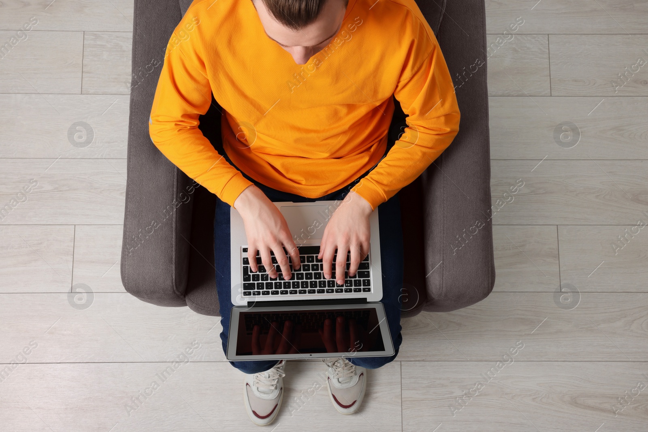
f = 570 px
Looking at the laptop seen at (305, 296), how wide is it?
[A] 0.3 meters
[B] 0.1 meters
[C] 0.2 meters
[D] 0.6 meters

A

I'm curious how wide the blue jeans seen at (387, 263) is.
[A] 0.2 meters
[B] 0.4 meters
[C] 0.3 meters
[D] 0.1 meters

B

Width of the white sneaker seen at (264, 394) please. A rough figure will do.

0.1 meters.

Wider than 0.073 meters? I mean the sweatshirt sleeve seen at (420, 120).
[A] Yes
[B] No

A

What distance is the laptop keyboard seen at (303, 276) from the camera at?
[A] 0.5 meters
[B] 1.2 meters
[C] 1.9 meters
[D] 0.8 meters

B

